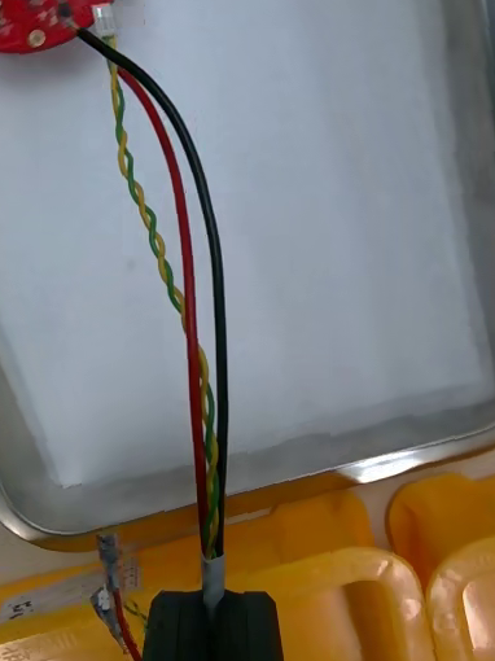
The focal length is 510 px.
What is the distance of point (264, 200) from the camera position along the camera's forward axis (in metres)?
0.229

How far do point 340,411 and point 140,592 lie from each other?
0.122 meters

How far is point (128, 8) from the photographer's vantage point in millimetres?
210

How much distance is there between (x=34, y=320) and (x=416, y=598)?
0.664 ft

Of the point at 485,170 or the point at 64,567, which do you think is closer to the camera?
the point at 485,170

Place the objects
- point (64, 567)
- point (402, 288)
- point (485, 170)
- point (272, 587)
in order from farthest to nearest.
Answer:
point (64, 567), point (402, 288), point (485, 170), point (272, 587)

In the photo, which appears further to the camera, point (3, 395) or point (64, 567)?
point (64, 567)

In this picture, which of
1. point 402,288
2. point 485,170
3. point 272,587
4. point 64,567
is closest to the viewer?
point 272,587

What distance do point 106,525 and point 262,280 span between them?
13.4cm

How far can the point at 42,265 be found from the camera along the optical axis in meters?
0.227

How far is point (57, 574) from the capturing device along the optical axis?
259 mm

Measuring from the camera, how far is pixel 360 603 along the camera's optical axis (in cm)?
25.7

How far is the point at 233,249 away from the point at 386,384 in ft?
0.317

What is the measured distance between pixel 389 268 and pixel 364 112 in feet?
0.222

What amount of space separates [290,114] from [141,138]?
6.4 centimetres

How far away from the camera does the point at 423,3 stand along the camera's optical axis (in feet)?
0.714

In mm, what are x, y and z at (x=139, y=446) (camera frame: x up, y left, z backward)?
(-57, 53, -246)

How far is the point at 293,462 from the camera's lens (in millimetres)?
238

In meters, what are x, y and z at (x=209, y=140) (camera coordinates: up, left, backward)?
(0.081, 0.017, -0.222)

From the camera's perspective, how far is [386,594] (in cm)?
20.2

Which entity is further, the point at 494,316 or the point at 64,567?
the point at 64,567

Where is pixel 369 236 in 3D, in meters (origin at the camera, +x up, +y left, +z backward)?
(0.042, -0.054, -0.235)

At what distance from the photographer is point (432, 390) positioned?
0.817ft
